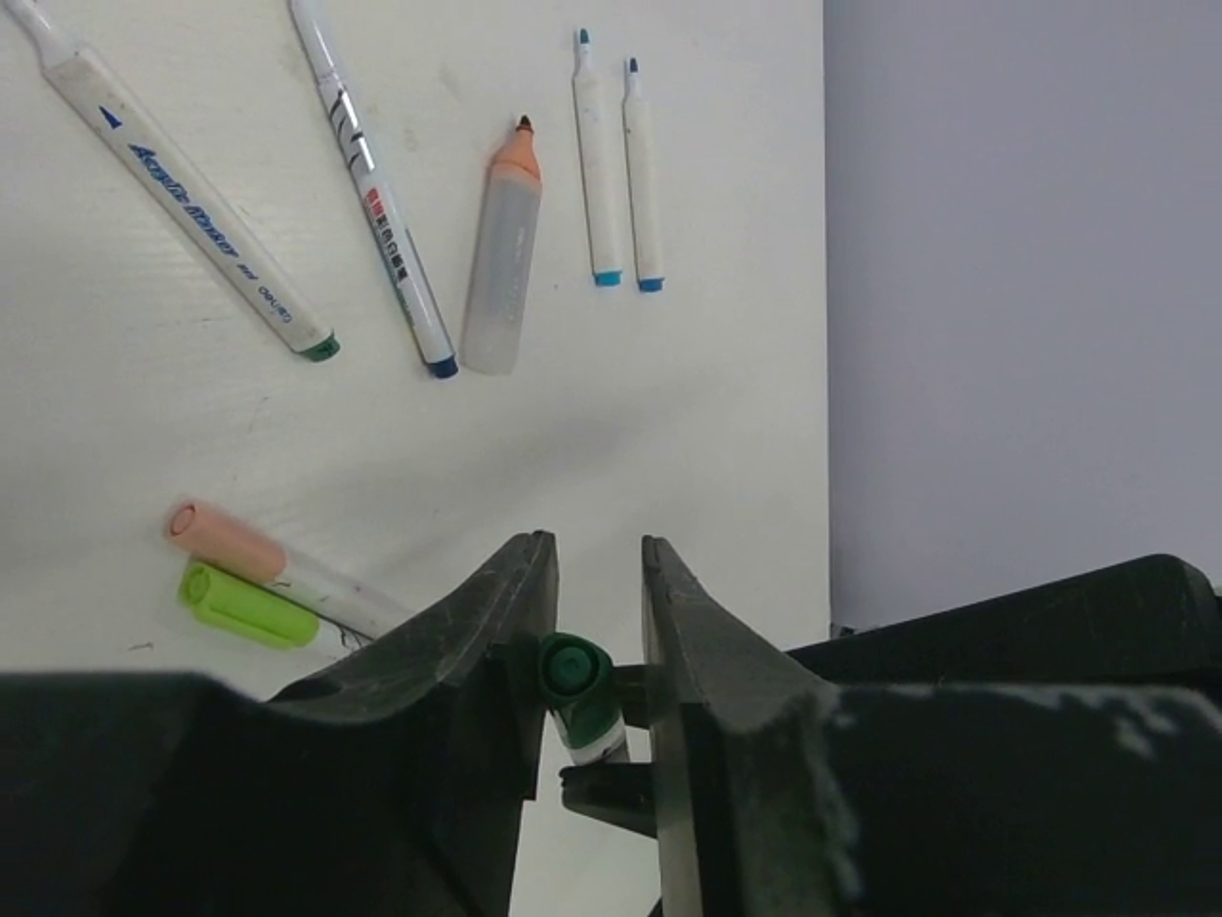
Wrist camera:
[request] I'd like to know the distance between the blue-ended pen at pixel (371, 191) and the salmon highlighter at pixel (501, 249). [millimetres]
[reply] 59mm
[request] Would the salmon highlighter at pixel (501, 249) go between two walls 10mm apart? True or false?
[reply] false
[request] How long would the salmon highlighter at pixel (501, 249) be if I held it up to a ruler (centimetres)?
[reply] 10.3cm
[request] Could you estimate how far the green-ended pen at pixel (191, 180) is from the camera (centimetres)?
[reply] 18.6cm
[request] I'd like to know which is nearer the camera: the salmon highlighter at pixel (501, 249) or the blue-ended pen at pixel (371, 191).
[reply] the blue-ended pen
